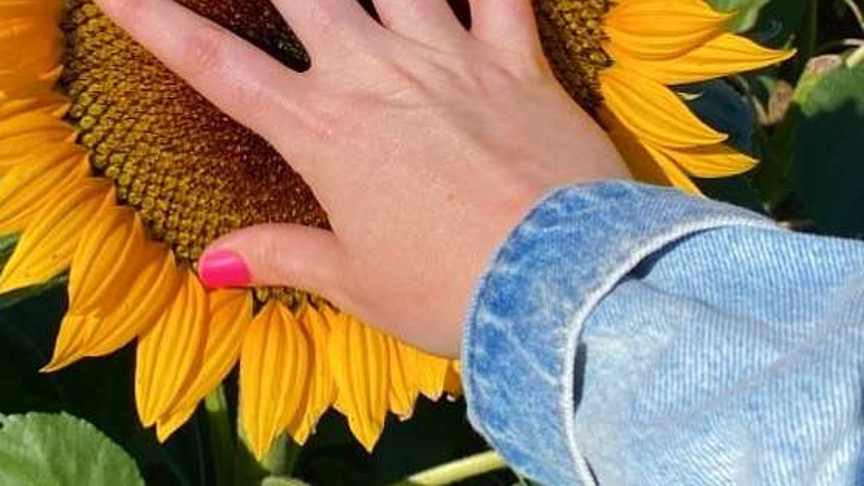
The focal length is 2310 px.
Q: Camera distance of the denim cuff seen at column 558, row 310 in m? Roughly is fine. Leave out the unit.
A: 0.66
